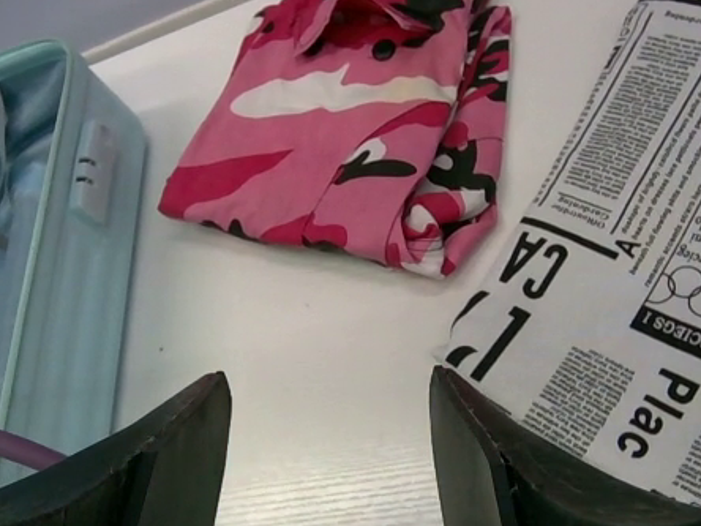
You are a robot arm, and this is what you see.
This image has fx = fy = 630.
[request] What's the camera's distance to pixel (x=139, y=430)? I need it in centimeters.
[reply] about 10.3cm
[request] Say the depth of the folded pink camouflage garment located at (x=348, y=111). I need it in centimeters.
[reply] about 49.5cm
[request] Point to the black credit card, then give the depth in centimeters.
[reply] not in frame
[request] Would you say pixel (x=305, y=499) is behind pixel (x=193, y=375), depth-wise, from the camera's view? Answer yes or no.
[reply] no
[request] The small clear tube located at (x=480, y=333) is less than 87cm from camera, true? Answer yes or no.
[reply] not in the image
